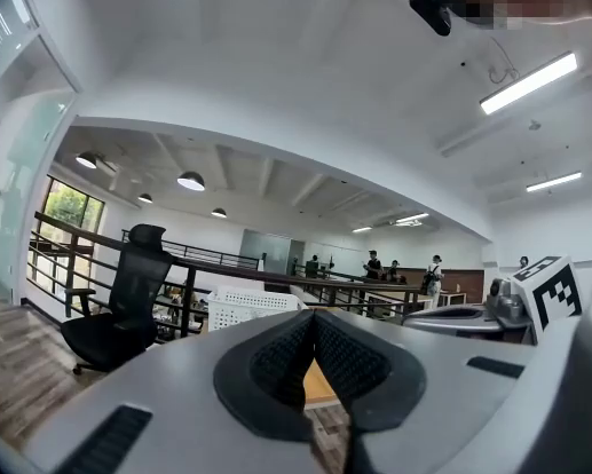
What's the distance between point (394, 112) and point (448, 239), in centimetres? 425.1 cm
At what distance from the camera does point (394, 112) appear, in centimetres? 208.8 cm
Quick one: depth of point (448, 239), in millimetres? 4134 mm
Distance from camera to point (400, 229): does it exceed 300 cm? yes
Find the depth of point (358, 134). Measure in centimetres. 185.8 cm
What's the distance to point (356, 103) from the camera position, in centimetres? 191.4 cm
